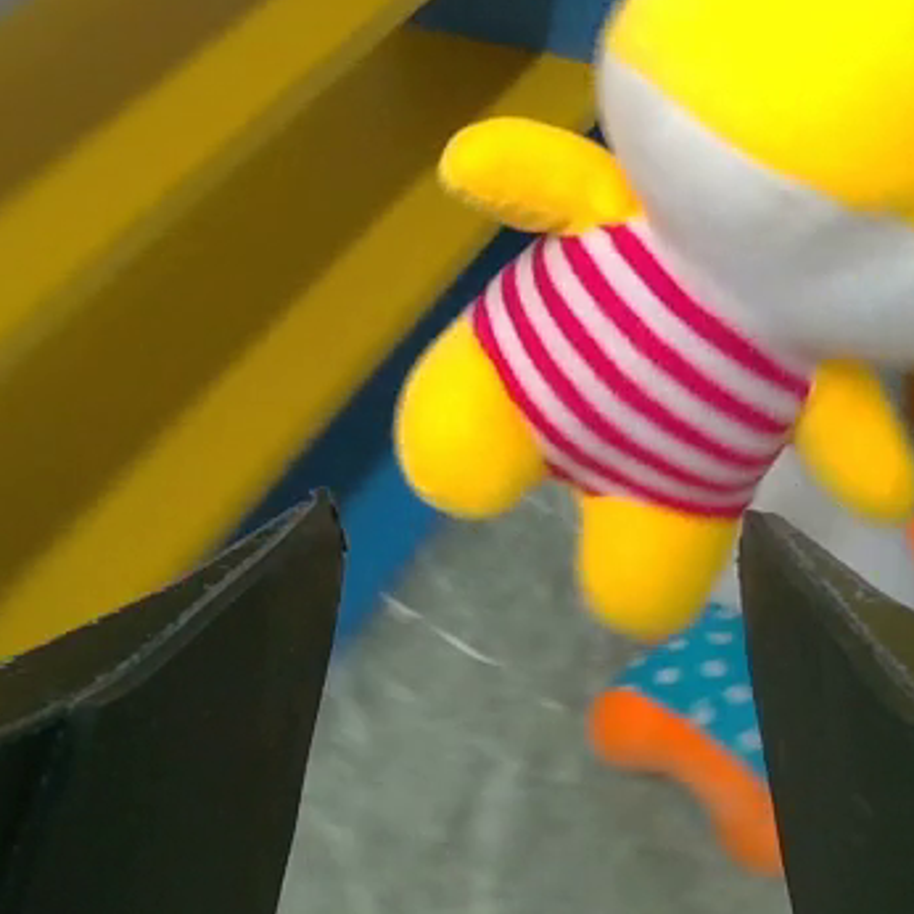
How far off are the gripper fingertips from the toy near (x=814, y=204)?
A) 1.7in
B) 3.7in
B
